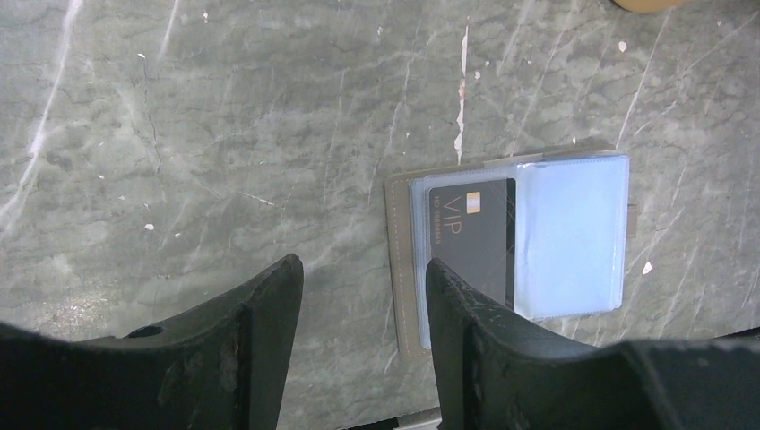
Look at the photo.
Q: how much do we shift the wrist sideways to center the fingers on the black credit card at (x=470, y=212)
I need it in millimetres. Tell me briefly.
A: Should be 54 mm to the right.
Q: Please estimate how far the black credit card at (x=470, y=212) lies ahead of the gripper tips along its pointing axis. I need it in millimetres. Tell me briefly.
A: 51 mm.
